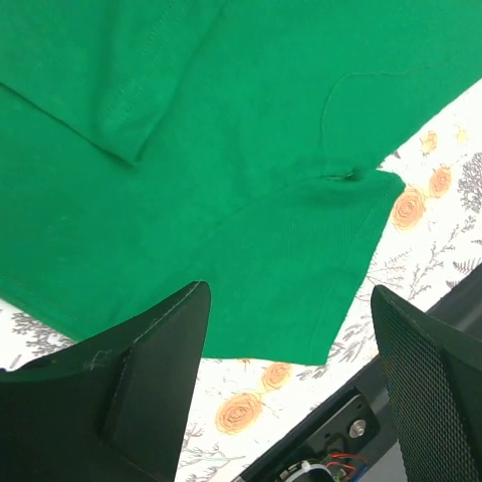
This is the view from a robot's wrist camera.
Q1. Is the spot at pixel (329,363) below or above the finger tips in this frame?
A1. Below

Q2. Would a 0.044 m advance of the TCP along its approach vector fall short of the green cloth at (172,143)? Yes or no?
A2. Yes

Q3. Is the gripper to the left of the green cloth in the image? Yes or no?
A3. No

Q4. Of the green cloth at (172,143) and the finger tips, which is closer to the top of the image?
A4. The green cloth at (172,143)

